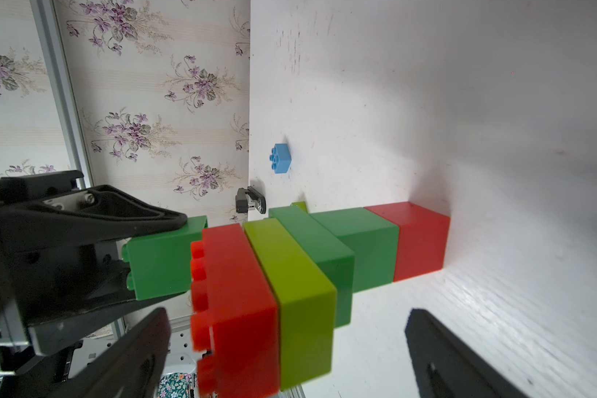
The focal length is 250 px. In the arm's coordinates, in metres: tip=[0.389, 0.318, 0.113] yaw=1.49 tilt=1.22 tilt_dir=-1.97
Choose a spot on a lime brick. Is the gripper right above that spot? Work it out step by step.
Lime brick: pixel (303, 290)
Going straight down, the gripper lands at: (473, 272)
Error right in the picture ≈ 0.014 m (measured in the arm's xy plane; from this camera angle, the point appears left of the landing spot)
Error up in the picture ≈ 0.021 m (measured in the arm's xy plane; from this camera angle, the point appears below the landing spot)
Picture right, in the arm's axes = (cos(yaw), sin(yaw)) = (cos(1.49), sin(1.49)) = (0.081, 0.997)
Picture up, in the arm's axes = (-sin(yaw), cos(yaw)) = (-0.997, 0.081)
Move = error right * picture right + error up * picture up = 0.014 * (0.081, 0.997) + 0.021 * (-0.997, 0.081) = (-0.020, 0.016) m
New position = tip + move = (0.389, 0.318) + (-0.020, 0.016) = (0.369, 0.334) m
Distance to move = sqrt((-0.020)^2 + 0.016^2) = 0.026 m
Lined up (within 0.02 m)? 0.026 >= 0.02, so no
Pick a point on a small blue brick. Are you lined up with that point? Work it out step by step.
Small blue brick: pixel (279, 158)
Going straight down, the gripper lands at: (473, 272)
Error right in the picture ≈ -0.266 m
Error up in the picture ≈ 0.041 m
Picture right, in the arm's axes = (cos(yaw), sin(yaw)) = (cos(1.49), sin(1.49)) = (0.081, 0.997)
Picture up, in the arm's axes = (-sin(yaw), cos(yaw)) = (-0.997, 0.081)
Move = error right * picture right + error up * picture up = -0.266 * (0.081, 0.997) + 0.041 * (-0.997, 0.081) = (-0.062, -0.262) m
New position = tip + move = (0.389, 0.318) + (-0.062, -0.262) = (0.327, 0.056) m
Distance to move = sqrt((-0.062)^2 + (-0.262)^2) = 0.269 m
Lined up (within 0.02 m)? 0.269 >= 0.02, so no
